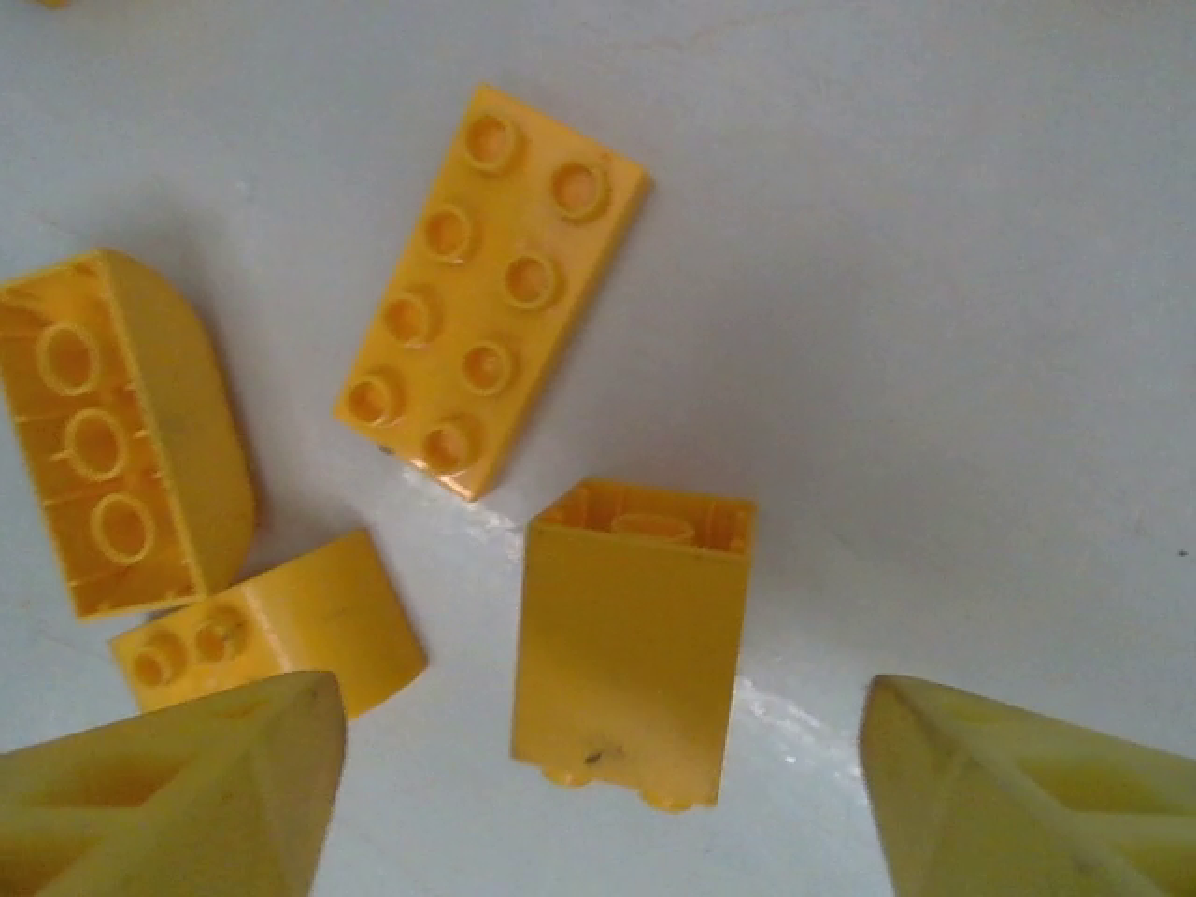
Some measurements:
- distance from camera to the desk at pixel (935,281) in centimetres? Digits only.
= 11.5
- distance from camera to the tall yellow block in centimetres? Digits only.
= 10.1
- Is the tall yellow block's width under 7 cm? True or false?
= true
- How big is the tall yellow block along its longest side in centimetres? Digits only.
= 4.7
